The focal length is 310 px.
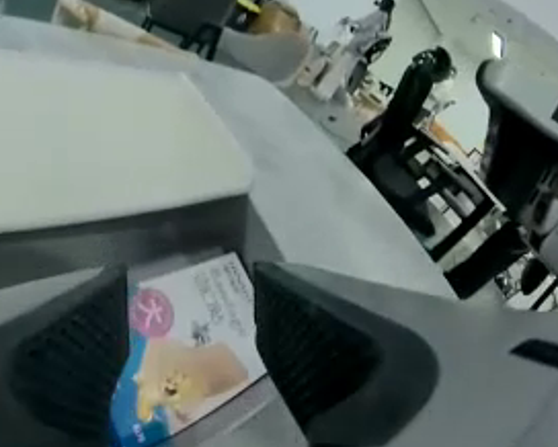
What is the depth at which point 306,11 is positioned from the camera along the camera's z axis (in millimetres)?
3281

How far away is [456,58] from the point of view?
5.712m

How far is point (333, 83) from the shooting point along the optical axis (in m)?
3.961

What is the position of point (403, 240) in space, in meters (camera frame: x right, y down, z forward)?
(0.200, 0.034, 0.528)

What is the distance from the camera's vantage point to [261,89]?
60.3 cm

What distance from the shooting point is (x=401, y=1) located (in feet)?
14.298

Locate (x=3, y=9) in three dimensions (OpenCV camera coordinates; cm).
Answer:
(-159.0, -116.0, 102.4)

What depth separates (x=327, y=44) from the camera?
3801 millimetres

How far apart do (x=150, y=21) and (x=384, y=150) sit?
4.685 ft

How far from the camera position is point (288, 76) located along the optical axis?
3.411 feet

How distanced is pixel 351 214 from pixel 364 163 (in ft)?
4.322

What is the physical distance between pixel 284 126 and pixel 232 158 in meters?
0.321

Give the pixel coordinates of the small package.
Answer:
[183,347]

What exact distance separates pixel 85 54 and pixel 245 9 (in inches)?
126.89

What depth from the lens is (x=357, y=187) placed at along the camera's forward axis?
0.551 meters
